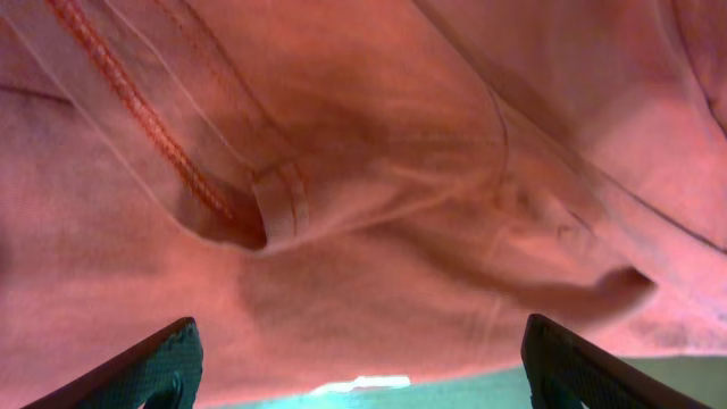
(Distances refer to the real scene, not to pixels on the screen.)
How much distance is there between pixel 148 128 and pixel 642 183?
10.64 inches

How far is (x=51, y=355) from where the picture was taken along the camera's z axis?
0.11m

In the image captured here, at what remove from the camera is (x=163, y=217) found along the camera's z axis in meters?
0.11

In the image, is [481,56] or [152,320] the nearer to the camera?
[152,320]

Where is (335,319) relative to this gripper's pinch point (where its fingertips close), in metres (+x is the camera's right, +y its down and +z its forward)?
(-0.011, 0.013, 0.054)

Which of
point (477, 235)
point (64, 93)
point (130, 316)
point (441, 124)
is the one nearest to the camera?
point (64, 93)

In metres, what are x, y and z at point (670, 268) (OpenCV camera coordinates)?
(0.219, 0.045, 0.260)

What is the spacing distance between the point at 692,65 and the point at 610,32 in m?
0.08

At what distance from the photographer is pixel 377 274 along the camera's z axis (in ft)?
0.50

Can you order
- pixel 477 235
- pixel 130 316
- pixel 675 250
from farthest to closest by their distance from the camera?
pixel 675 250 > pixel 477 235 > pixel 130 316

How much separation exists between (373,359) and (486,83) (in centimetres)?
13.0

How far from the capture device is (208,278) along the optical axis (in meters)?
0.12

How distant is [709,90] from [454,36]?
206 millimetres

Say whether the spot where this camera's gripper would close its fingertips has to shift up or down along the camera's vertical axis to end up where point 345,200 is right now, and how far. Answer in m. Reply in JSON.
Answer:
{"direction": "up", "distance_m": 0.035}

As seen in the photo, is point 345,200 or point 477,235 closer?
point 345,200

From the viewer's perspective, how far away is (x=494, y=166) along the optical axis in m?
0.17

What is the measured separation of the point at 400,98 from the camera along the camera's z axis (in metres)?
0.14

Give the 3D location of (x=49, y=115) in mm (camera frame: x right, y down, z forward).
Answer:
(-80, -23, 93)

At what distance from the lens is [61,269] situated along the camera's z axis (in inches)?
4.04

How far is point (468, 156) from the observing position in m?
0.16

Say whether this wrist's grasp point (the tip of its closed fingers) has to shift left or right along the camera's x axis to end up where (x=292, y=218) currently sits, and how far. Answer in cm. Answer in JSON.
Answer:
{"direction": "left", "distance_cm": 2.3}

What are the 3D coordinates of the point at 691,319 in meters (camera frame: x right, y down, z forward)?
(0.273, 0.096, 0.304)

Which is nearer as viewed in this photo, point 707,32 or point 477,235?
point 477,235

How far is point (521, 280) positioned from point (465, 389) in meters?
0.07

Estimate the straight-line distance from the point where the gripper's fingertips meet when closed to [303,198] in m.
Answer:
0.05

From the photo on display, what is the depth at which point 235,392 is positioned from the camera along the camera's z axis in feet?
0.44

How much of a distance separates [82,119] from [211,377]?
0.300 ft
